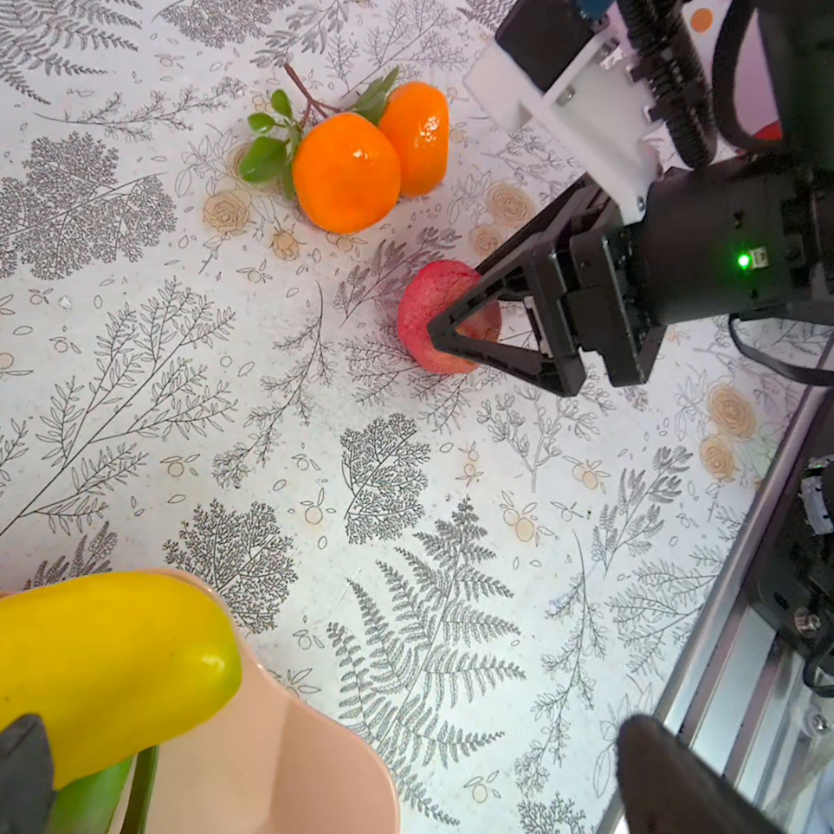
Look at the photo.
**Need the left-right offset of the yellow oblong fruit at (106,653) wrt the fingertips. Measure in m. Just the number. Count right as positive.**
-0.068

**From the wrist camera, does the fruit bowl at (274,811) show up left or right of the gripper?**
left

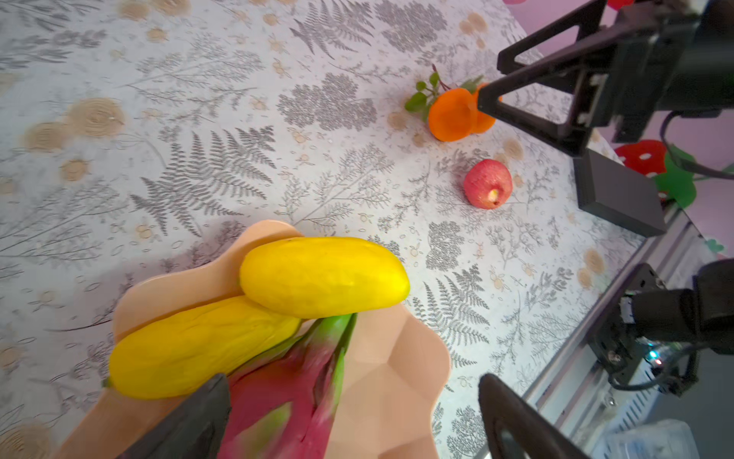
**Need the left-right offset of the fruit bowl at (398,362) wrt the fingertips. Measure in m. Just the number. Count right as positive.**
0.039

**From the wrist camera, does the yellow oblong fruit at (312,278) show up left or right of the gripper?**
left

